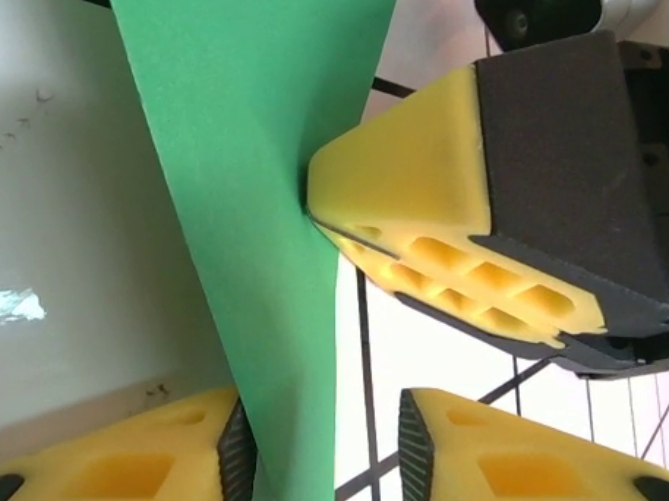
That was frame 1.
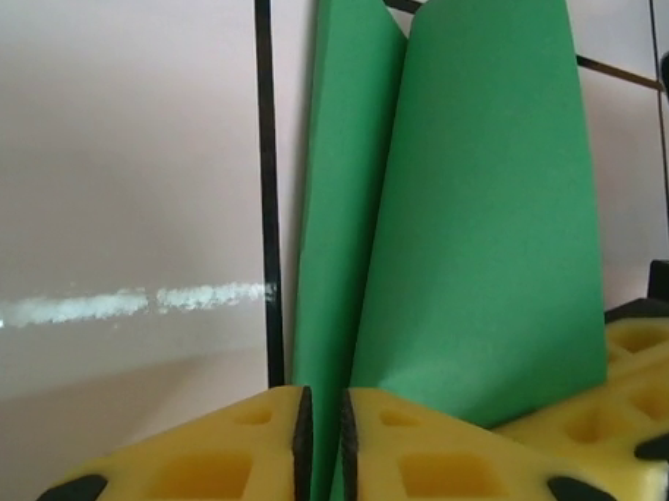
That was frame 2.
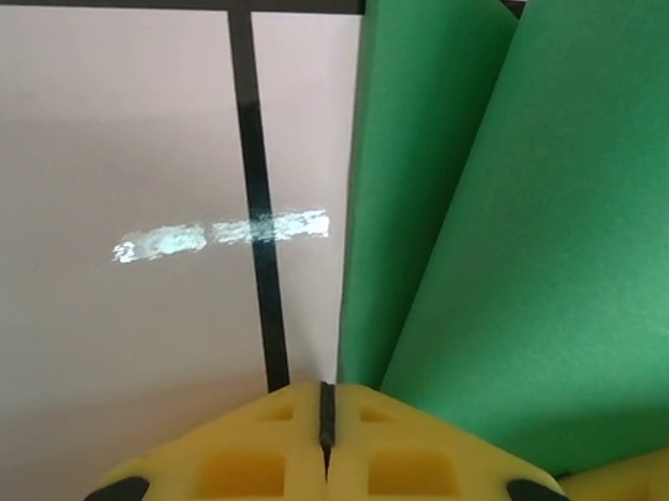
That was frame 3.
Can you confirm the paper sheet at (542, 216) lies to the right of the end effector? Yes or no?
yes
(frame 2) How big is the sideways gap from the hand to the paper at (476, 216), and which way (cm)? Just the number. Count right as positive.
3.0
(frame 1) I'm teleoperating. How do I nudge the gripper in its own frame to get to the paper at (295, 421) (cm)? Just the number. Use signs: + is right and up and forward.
[-0.6, -1.6, 1.4]
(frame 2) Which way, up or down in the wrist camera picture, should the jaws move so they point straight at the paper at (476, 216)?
up
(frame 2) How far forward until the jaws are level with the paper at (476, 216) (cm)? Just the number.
3.3
